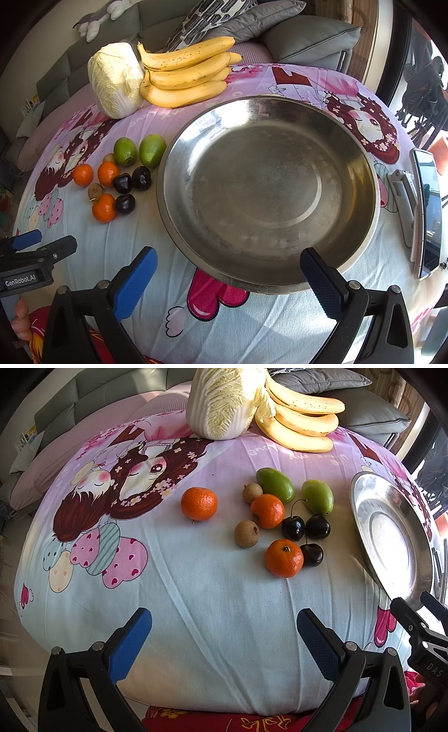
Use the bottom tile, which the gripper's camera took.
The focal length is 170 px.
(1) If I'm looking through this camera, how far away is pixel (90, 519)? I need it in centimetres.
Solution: 20.0
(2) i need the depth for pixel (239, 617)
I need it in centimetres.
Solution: 15.1
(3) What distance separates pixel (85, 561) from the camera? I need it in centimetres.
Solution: 17.7
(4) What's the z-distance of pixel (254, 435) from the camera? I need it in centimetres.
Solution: 23.9
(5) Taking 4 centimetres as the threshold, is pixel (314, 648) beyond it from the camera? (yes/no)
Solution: Yes.
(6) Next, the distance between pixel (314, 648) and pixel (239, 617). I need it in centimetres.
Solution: 8.1
